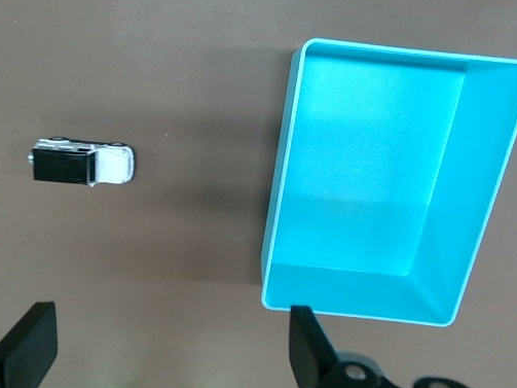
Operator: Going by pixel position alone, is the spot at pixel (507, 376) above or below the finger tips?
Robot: In the image, the spot at pixel (507, 376) is below the finger tips.
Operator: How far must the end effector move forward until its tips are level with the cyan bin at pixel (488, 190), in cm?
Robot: About 27.8 centimeters.
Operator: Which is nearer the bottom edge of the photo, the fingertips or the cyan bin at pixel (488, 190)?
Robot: The fingertips are nearer the bottom of the photo than the cyan bin at pixel (488, 190).
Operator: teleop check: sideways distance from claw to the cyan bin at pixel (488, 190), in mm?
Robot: For the cyan bin at pixel (488, 190): 334 millimeters to the right.
